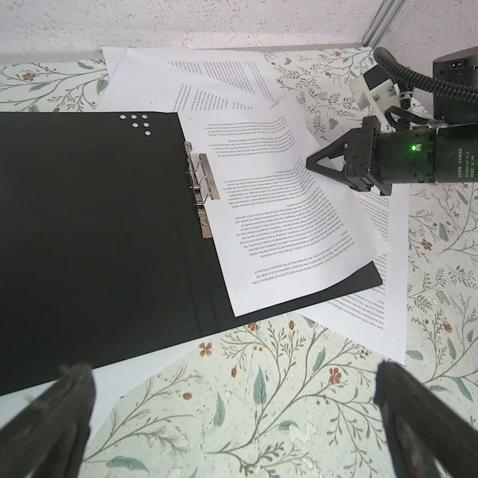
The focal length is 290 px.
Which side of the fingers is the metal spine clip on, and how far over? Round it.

Left by 6 cm.

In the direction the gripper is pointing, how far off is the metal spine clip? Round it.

33 cm.

